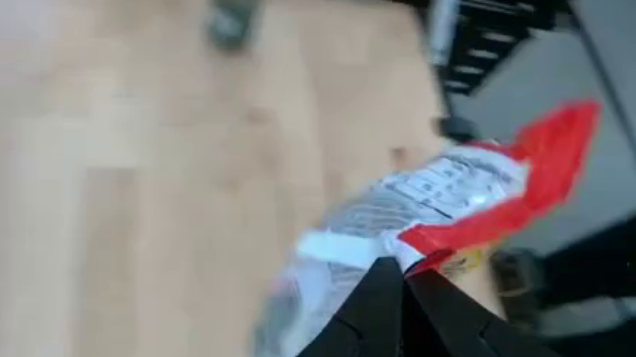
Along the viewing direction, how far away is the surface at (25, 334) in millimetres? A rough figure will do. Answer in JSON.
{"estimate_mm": 371}
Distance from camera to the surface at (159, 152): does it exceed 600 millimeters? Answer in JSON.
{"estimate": false}
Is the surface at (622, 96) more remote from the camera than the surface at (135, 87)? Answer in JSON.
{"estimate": true}
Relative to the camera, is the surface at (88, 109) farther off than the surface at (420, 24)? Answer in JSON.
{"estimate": false}
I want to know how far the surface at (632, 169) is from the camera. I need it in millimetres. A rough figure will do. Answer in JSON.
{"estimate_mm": 2067}
